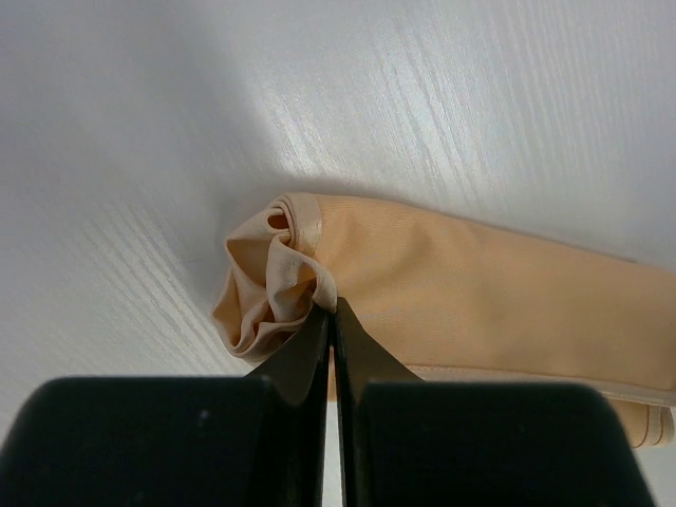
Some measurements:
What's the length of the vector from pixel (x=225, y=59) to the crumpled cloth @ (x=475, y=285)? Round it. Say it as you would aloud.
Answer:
twelve centimetres
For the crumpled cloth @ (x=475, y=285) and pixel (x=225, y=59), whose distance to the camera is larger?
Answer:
the crumpled cloth @ (x=475, y=285)
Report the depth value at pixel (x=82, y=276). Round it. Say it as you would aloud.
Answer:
thirteen centimetres
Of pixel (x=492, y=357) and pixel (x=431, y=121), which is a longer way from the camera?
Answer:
pixel (x=492, y=357)
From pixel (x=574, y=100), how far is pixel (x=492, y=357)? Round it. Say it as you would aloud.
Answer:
eleven centimetres
